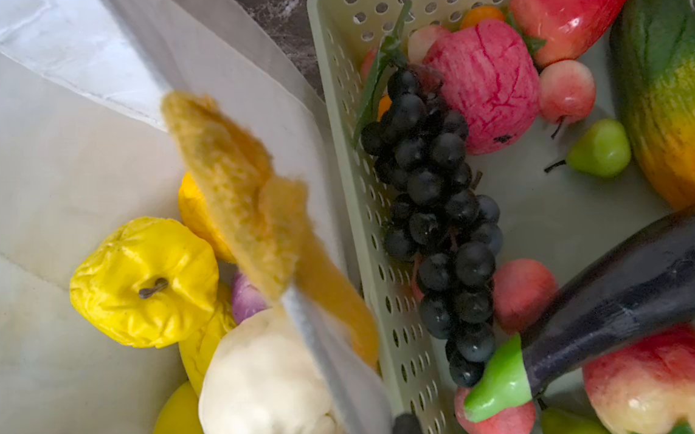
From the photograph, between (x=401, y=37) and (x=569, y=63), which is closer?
(x=569, y=63)

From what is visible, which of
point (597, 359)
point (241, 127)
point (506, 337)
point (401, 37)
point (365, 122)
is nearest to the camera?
point (241, 127)

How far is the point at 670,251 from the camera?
164 millimetres

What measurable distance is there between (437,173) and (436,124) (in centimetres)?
2.6

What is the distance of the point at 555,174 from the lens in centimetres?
24.5

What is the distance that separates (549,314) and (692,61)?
0.141 metres

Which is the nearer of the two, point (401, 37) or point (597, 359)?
point (597, 359)

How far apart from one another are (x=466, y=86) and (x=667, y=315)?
0.445 ft

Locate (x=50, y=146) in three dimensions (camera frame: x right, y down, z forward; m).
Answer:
(-0.128, -0.029, 0.192)

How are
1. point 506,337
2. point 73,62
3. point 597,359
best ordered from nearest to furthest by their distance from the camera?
point 73,62, point 597,359, point 506,337

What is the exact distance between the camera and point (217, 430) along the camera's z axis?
172 mm

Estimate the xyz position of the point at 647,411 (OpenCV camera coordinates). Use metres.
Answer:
(0.133, 0.080, 0.169)

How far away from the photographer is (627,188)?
0.229 metres

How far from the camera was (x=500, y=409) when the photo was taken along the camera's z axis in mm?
186

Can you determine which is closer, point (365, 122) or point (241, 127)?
point (241, 127)

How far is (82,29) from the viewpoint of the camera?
124 mm

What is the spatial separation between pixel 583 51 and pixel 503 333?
6.39 inches

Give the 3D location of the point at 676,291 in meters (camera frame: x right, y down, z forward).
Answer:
(0.139, 0.029, 0.158)

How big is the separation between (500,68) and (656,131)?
0.087 metres

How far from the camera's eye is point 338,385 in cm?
7.2

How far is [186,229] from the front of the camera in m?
0.232

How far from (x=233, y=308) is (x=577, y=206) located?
21.2 cm

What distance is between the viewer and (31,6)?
0.112 m
